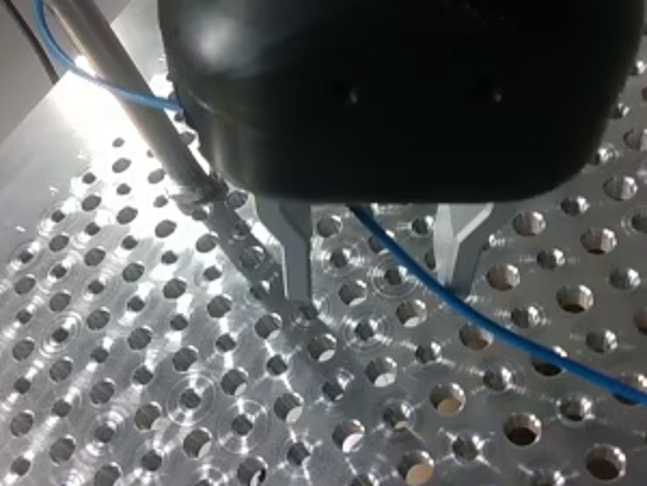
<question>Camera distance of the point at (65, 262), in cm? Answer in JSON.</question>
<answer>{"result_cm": 24.4}</answer>
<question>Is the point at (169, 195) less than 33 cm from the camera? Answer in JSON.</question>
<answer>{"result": true}</answer>
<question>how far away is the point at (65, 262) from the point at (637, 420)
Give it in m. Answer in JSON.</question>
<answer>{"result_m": 0.195}</answer>
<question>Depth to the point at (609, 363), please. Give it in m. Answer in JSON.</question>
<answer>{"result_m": 0.166}</answer>
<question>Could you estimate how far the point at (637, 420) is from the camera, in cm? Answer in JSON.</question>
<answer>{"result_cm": 15.7}</answer>
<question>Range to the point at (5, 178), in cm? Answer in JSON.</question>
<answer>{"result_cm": 28.4}</answer>
